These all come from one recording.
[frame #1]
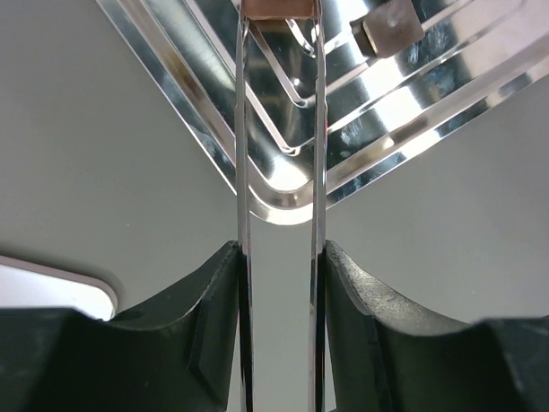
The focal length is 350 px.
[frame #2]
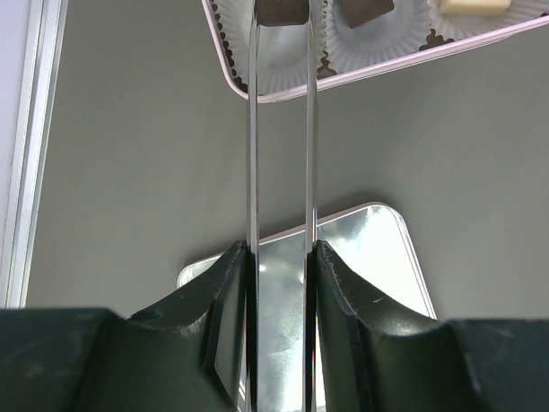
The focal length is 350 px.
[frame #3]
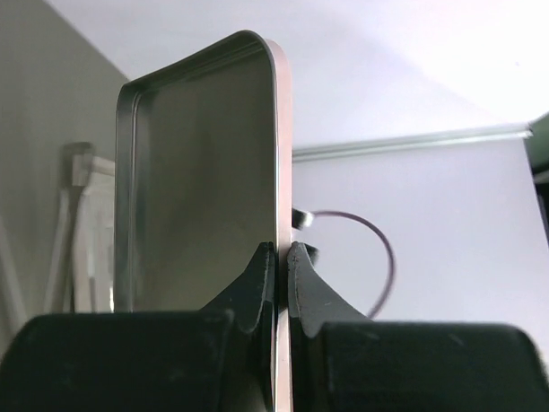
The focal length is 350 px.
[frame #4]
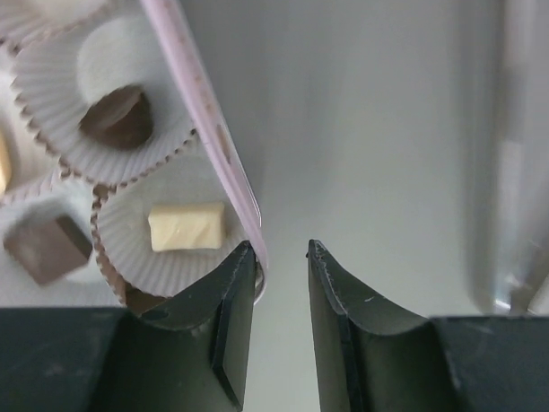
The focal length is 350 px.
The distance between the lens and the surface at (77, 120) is 16.4 cm.
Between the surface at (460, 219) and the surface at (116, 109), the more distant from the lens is the surface at (460, 219).
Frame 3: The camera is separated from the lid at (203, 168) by 18.2 cm.
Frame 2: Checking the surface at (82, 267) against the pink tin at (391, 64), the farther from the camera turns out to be the surface at (82, 267).
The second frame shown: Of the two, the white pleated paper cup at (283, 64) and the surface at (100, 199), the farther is the surface at (100, 199).
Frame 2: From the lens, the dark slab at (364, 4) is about 20.0 cm away.
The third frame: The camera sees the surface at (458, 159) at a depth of 99.7 cm.
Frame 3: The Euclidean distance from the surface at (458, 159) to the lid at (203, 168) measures 100.1 cm.
